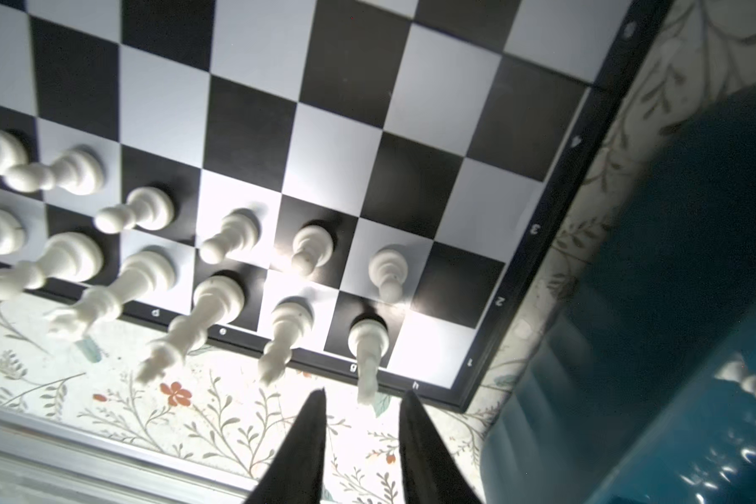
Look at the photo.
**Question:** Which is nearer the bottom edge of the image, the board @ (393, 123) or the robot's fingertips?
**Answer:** The robot's fingertips

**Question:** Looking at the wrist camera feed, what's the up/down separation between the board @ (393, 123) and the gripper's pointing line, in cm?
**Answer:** 7.9 cm up

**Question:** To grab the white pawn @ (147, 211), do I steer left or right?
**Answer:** Left

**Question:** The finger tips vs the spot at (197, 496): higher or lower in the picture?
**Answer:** Higher

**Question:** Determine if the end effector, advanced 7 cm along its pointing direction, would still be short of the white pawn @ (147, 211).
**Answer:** Nope

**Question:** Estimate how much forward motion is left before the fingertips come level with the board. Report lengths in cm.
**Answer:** About 4.8 cm

